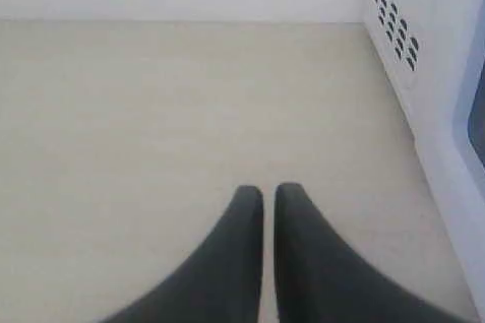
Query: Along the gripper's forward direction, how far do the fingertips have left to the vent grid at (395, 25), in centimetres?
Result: 36.3 centimetres
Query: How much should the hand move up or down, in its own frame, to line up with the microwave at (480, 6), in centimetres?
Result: up: 2.4 centimetres
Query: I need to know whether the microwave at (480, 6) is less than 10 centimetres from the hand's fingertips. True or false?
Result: false
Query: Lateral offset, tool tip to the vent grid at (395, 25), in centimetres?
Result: right: 11.5 centimetres
